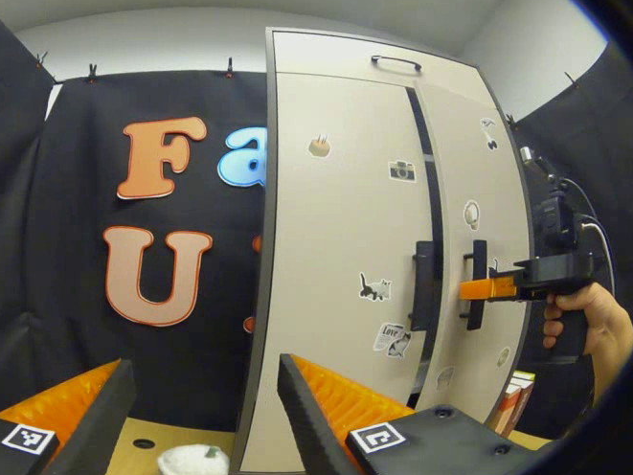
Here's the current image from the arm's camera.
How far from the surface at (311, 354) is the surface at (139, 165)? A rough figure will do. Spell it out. eight hundred six millimetres
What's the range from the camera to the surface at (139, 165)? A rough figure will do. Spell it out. eight hundred eight millimetres
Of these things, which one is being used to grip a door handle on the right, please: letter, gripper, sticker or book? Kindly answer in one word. Gripper
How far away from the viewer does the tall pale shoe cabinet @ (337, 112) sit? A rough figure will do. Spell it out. four hundred eighty-eight millimetres
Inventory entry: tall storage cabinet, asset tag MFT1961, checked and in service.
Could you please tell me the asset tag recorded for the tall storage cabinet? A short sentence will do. The asset tag recorded for the cabinet is MFT1961.
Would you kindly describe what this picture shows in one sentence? A tall pale cabinet decorated with stickers stands in front of black curtains with colourful letters, while a hand on the right holds a gripper with orange fingers at one of the door handles.
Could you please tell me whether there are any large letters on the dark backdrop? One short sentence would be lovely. Yes, there are large letters on the dark backdrop.
